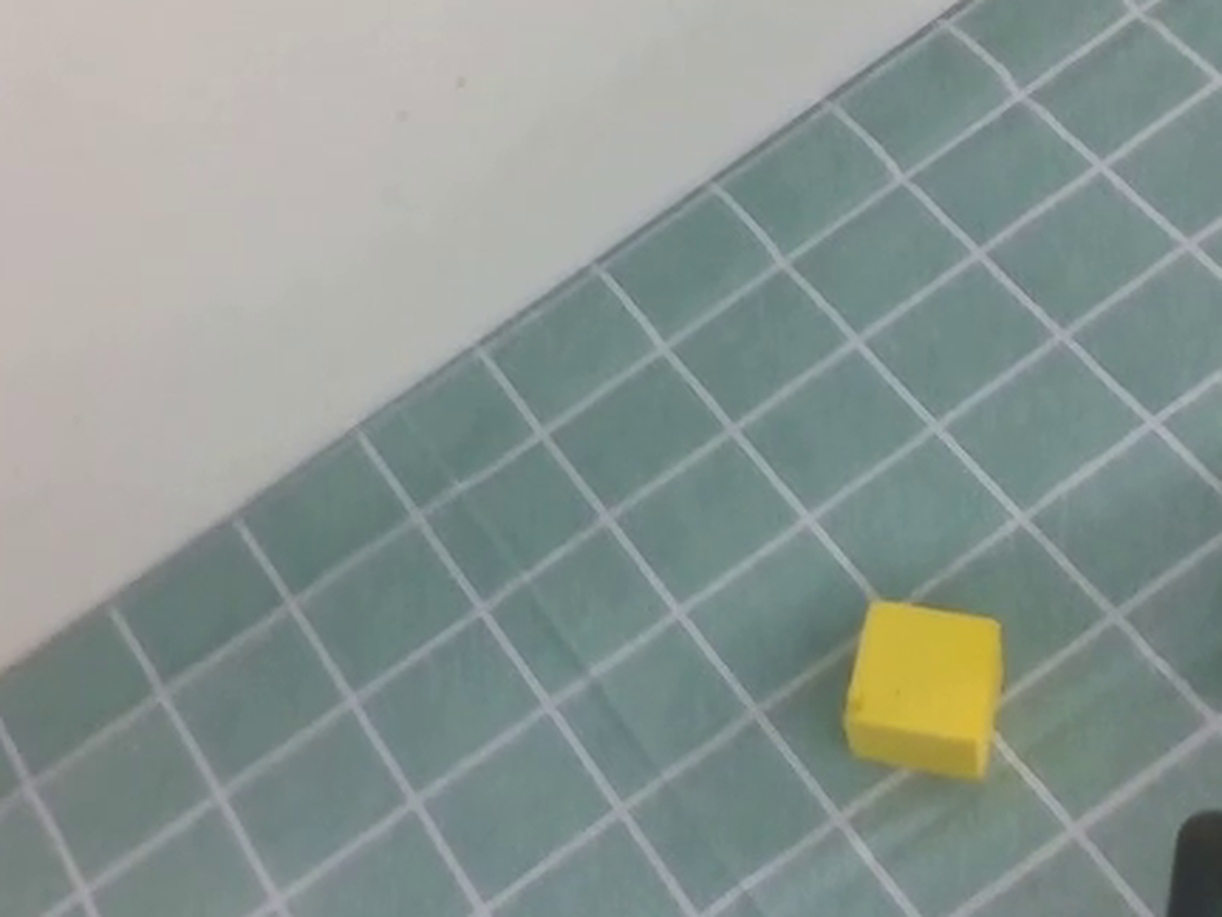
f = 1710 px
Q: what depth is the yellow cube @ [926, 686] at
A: 45.2 cm
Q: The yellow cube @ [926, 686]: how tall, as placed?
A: 3.6 cm
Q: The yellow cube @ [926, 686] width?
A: 3.7 cm
